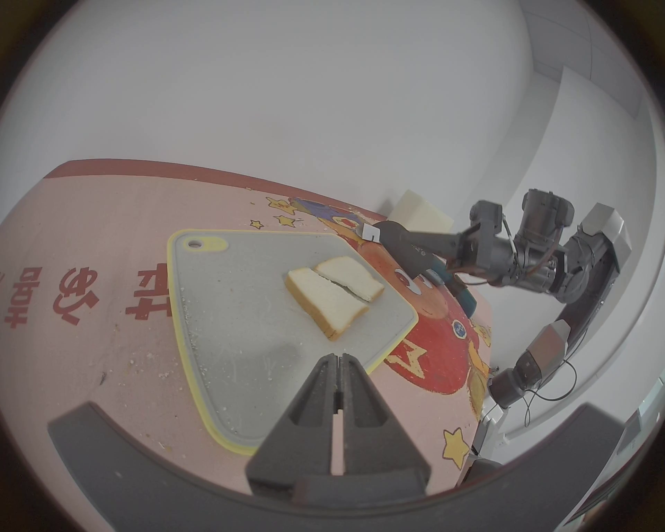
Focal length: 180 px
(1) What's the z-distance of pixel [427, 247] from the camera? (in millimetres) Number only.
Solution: 199
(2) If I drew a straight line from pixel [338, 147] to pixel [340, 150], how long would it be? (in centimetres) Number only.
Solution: 1.1
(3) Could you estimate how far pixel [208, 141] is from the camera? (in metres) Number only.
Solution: 0.292
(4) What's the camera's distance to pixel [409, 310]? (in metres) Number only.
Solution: 0.234
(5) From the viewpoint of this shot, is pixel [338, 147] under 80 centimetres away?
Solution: Yes.
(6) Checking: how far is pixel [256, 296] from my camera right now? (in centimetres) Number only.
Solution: 14.1
